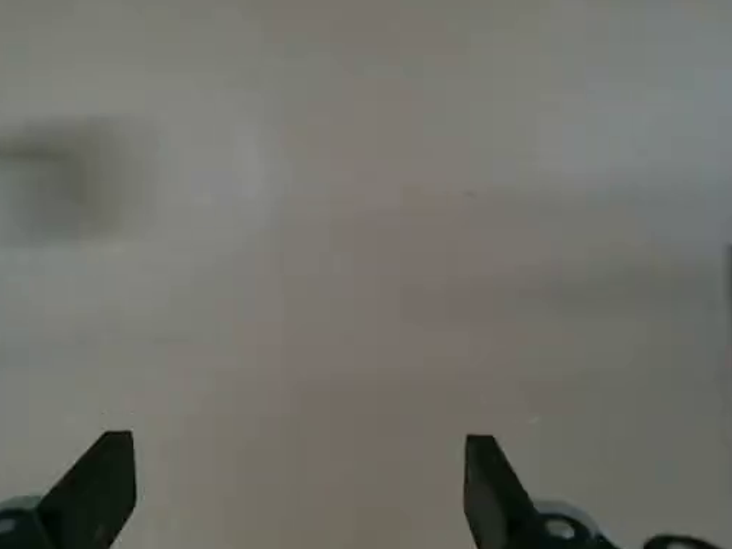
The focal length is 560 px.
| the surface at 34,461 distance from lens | 22 in. |
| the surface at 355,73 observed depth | 20 in. |
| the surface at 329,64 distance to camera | 20 in. |
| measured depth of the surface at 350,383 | 21 in. |
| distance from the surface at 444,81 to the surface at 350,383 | 12 in. |
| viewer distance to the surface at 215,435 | 22 in. |
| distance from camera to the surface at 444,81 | 20 in. |
